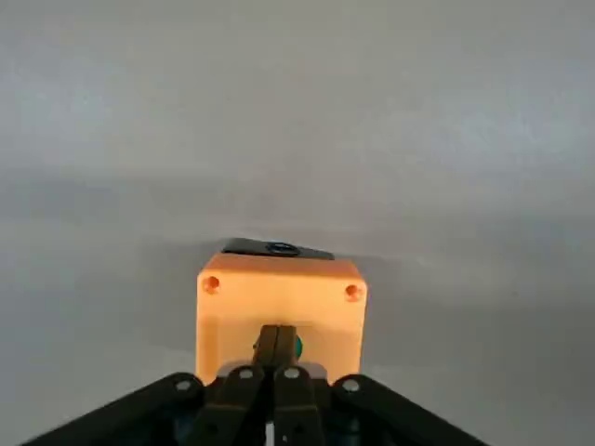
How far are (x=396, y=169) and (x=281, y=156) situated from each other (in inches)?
2.94

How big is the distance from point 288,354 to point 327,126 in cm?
15.0

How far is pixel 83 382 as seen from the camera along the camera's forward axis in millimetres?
252

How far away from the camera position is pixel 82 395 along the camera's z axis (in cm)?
25.4

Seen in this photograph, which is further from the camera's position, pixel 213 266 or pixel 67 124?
pixel 67 124

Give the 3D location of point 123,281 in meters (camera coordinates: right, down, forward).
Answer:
(-0.118, 0.036, 0.242)

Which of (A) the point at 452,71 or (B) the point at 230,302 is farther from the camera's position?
(A) the point at 452,71

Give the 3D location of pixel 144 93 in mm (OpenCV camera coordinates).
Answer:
(-96, -84, 223)

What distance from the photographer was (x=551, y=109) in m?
0.228

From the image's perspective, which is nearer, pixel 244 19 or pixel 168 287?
pixel 244 19

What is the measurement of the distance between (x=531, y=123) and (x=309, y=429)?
0.238 meters

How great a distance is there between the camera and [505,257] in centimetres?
24.3

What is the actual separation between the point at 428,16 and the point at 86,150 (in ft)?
0.750

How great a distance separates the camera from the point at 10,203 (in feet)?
0.763

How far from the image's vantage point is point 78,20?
0.216 metres

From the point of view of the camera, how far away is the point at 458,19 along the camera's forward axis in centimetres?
21.9

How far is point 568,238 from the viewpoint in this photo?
9.49 inches

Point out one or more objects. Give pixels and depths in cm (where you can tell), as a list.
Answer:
- orange button box (224,308): 16.1 cm
- green button (297,347)
